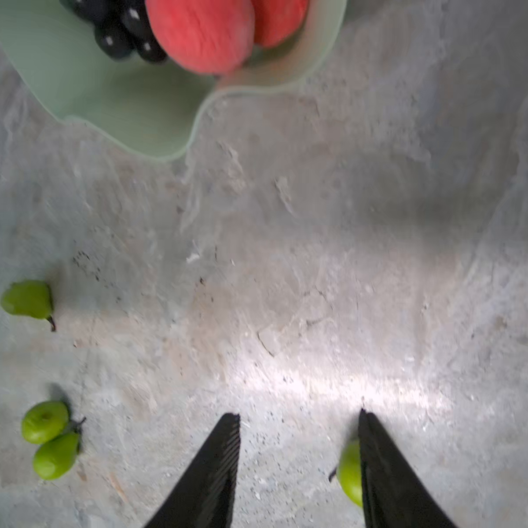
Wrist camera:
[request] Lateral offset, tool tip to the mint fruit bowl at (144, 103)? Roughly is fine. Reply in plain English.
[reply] To line the gripper up with the mint fruit bowl, it needs to move 8 cm to the left.
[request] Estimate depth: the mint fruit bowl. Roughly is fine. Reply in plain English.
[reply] Measured from the camera, the mint fruit bowl is 15 cm away.
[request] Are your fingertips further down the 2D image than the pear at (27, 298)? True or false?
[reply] True.
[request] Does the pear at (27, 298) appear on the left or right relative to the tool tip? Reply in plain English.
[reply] Horizontally, the pear at (27, 298) is offset from the gripper to the left.
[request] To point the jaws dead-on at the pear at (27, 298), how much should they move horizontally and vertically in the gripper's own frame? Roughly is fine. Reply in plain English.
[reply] Aligning the claw with the pear at (27, 298) in gripper coordinates takes 22 cm to the left and 5 cm down.
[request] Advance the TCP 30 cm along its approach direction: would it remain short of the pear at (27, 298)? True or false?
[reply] False
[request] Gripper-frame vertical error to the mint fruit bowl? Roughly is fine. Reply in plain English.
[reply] In the tool frame, the up-or-down offset from the tool line to the mint fruit bowl is 9 cm up.
